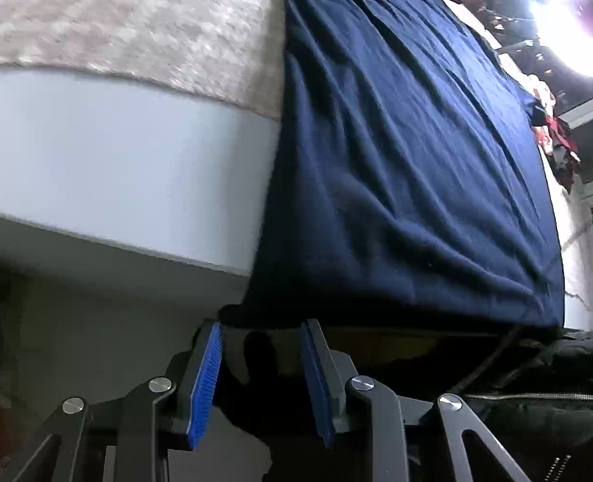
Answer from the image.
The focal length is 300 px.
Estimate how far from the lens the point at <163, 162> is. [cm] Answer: 10.8
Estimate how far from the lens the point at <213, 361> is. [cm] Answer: 9.1
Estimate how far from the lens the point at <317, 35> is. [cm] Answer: 16.9
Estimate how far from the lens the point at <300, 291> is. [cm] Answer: 12.0
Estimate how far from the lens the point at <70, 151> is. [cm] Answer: 9.0
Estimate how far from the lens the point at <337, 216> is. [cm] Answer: 13.2
